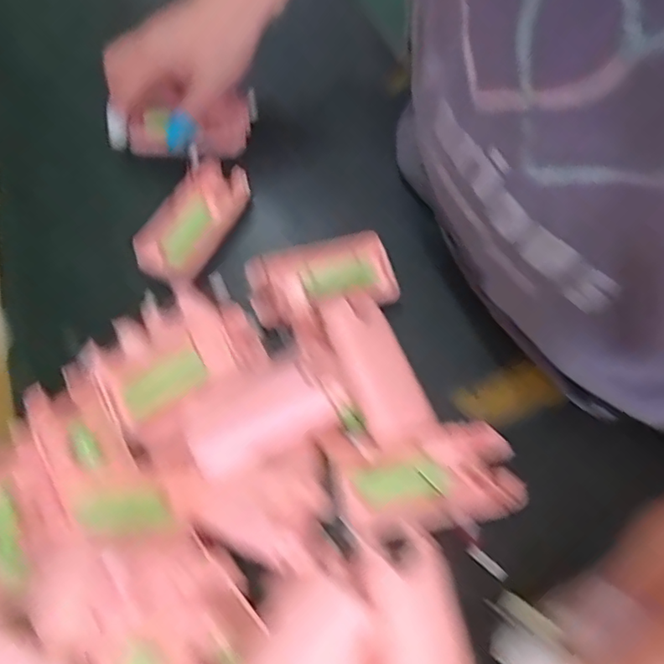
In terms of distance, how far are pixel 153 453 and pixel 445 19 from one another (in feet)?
0.89

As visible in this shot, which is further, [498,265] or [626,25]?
[498,265]

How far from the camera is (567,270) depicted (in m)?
0.27

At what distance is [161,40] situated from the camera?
0.41 m

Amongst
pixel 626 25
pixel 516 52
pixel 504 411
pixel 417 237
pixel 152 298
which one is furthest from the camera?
pixel 417 237

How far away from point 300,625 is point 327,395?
0.12 meters

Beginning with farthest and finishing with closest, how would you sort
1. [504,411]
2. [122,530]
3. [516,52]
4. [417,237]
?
[417,237] → [504,411] → [122,530] → [516,52]

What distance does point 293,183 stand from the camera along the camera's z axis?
457mm

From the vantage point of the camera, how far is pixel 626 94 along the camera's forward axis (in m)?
0.21

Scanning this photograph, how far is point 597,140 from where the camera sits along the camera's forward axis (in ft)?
0.73

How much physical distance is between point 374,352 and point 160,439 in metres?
0.13

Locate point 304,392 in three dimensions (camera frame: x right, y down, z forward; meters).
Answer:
(-0.015, 0.034, 0.314)

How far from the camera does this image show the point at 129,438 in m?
0.33

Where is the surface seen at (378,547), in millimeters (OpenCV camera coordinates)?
(24, 114, 297)

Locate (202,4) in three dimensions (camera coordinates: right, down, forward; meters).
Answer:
(-0.093, -0.235, 0.406)

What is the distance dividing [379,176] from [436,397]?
197 millimetres

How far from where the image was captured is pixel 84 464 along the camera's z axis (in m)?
0.32

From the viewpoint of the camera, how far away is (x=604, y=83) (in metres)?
0.21

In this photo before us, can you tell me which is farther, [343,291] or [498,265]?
[343,291]

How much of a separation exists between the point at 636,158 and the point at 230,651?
277 mm

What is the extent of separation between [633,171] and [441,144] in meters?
0.12

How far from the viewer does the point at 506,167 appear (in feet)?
0.89

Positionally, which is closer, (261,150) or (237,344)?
(237,344)
